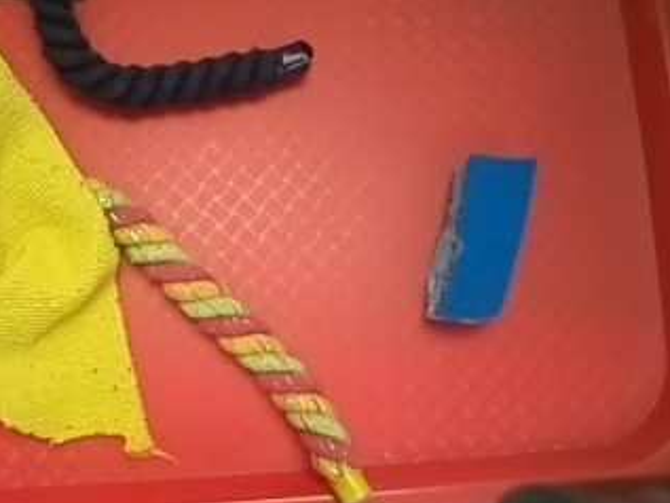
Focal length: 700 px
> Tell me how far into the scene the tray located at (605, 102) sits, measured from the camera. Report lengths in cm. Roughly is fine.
38cm, roughly.
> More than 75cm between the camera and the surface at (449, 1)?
No.
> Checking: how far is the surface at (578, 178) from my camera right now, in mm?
Somewhere near 371mm.
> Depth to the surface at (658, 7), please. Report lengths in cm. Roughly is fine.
Around 38cm.
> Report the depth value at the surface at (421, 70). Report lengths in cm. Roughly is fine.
Looks like 37cm.
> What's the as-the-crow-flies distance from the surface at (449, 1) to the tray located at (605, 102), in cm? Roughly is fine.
Around 9cm.
